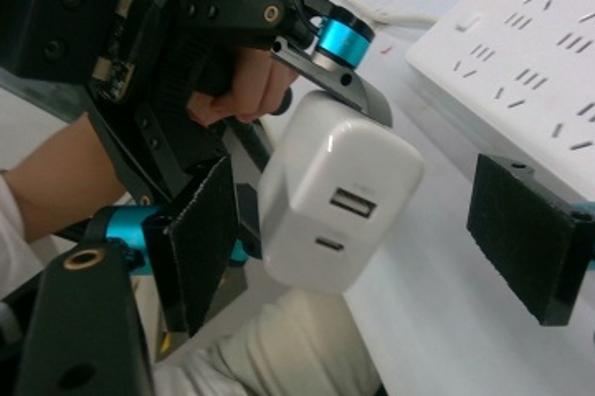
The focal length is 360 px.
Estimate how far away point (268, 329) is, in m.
0.424
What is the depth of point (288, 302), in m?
0.434
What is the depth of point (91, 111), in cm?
14.9
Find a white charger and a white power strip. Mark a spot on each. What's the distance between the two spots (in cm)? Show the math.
White charger: pixel (344, 170), depth ~ 8.7 cm
White power strip: pixel (557, 66), depth ~ 17.7 cm
Gap across the image ~ 12.5 cm
Depth gap = 17.7 - 8.7 = 9.0 cm
Distance = sqrt(gap across the image**2 + depth gap**2) = sqrt(12.5**2 + 9.0**2) = 15.4 cm
